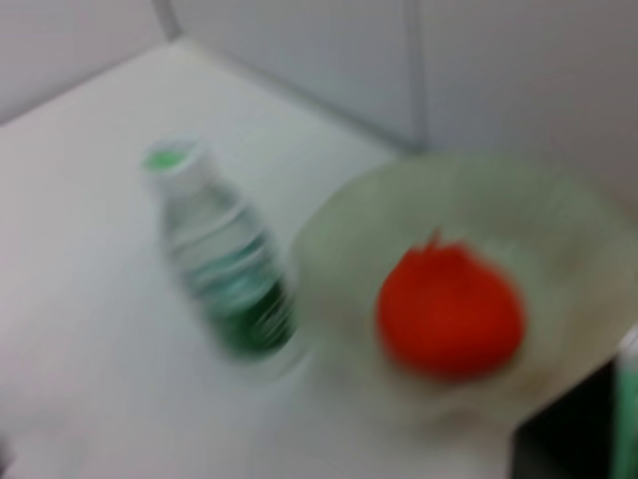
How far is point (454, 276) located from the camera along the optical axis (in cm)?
35.5

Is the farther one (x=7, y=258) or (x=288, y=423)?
(x=7, y=258)

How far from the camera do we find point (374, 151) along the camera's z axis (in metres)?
0.531

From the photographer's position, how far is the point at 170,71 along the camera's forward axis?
0.673 meters

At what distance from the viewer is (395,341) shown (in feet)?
1.182

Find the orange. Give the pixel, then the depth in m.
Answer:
(449, 310), 0.347 m

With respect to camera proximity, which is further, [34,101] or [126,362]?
[34,101]

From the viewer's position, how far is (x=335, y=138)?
0.547 metres

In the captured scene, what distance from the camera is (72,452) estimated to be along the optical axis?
0.391 meters

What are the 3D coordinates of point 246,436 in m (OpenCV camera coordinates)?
(-0.049, 0.121, 0.376)

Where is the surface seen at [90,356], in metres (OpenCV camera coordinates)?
(-0.169, 0.083, 0.437)

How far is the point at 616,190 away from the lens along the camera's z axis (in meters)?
0.392

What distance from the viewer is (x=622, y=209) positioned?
1.275 ft

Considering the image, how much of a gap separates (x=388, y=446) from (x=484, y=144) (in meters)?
0.237

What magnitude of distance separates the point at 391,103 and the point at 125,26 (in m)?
0.387

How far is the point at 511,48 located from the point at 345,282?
0.195 m

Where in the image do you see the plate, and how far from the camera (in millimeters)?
(329, 230), 408 millimeters

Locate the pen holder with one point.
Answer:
(568, 439)

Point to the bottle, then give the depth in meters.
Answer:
(224, 270), 0.340 meters

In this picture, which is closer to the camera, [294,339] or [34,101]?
[294,339]

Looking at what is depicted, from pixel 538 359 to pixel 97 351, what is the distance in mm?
302
